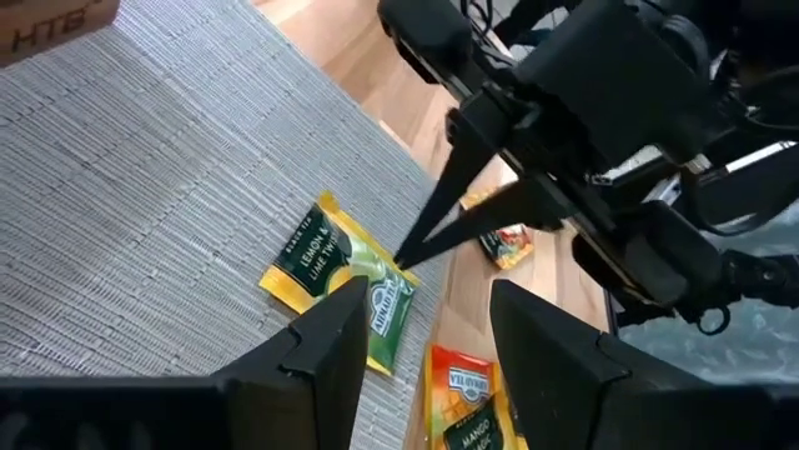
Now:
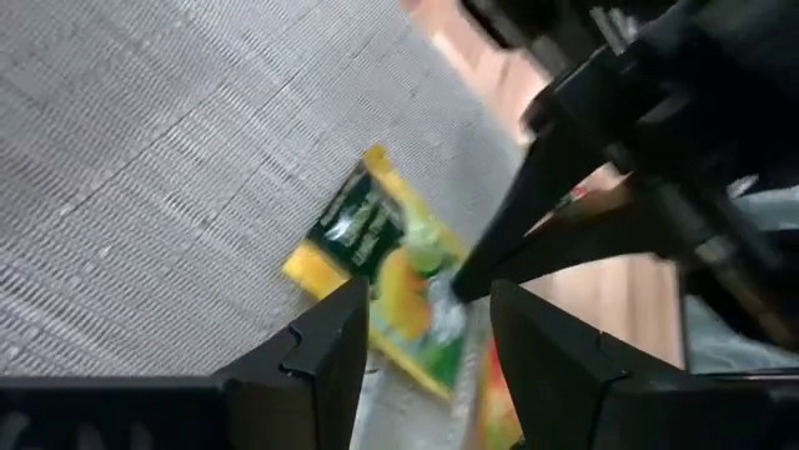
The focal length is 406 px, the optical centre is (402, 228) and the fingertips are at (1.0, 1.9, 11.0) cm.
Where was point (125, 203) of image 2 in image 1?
[165, 241]
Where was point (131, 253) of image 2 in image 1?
[168, 274]
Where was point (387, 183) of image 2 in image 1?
[336, 219]
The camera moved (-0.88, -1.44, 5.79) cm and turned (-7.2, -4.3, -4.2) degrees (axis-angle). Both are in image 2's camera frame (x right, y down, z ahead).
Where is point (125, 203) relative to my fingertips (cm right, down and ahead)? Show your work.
Same point in image 1: (165, 241)
Lens distortion: small
Corrected for the turn = (165, 241) rotated by (7.2, 4.3, 4.2) degrees = (204, 175)
Shift in x = 204 - 125 = 79 px
Pixels from centre = 204 - 402 = -198 px
Depth = (focal length * move right - pixels from centre * move ahead) / shift = (406 * (-0.88) - (-198) * 5.79) / 79 = (-357.28 - (-1146.42)) / 79 = 789.14 / 79 = 10.0 cm
Right of the camera = (x - centre x) * depth / focal length = (125 - 402) * 10.0 / 406 = -6.8 cm
Down from the camera = (y - centre y) * depth / focal length = (203 - 228) * 10.0 / 406 = -0.6 cm
From the fingertips = (right, down, depth) - fingertips = (-6.8, -0.6, 10.0) - (1.0, 1.9, 11.0) = (-7.8, -2.5, -1.0) cm
Between the fingers? no
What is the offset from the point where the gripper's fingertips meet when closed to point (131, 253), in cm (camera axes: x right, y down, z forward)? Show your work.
Same point in image 1: (168, 274)
Lens distortion: small
Corrected for the turn = (168, 274) rotated by (7.2, 4.3, 4.2) degrees = (207, 207)
Shift in x = 207 - 131 = 76 px
Pixels from centre = 207 - 402 = -195 px
Depth = (focal length * move right - pixels from centre * move ahead) / shift = (406 * (-0.88) - (-195) * 5.79) / 76 = (-357.28 - (-1129.05)) / 76 = 771.77 / 76 = 10.2 cm
Right of the camera = (x - centre x) * depth / focal length = (131 - 402) * 10.2 / 406 = -6.8 cm
Down from the camera = (y - centre y) * depth / focal length = (253 - 228) * 10.2 / 406 = 0.6 cm
From the fingertips = (right, down, depth) - fingertips = (-6.8, 0.6, 10.2) - (1.0, 1.9, 11.0) = (-7.8, -1.3, -0.8) cm
Between the fingers? no
